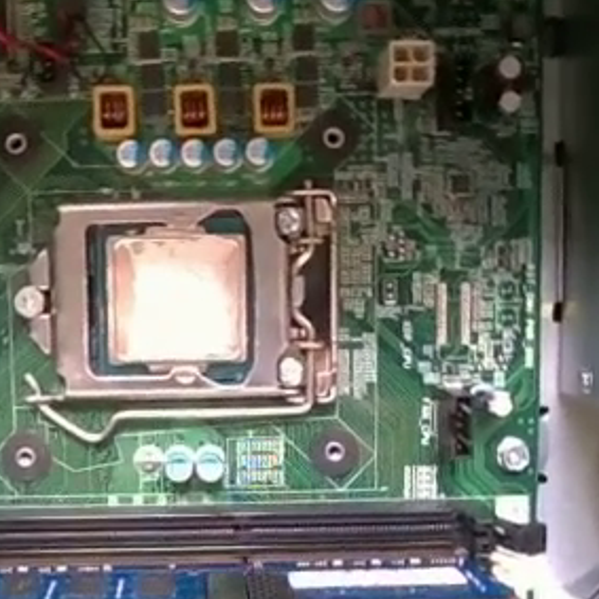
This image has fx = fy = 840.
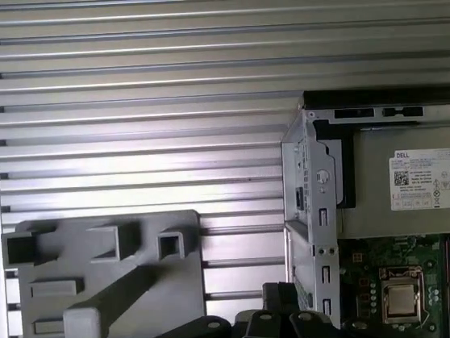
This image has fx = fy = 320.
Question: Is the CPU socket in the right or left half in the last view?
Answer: Right.

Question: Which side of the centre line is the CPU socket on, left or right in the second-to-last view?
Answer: Left.

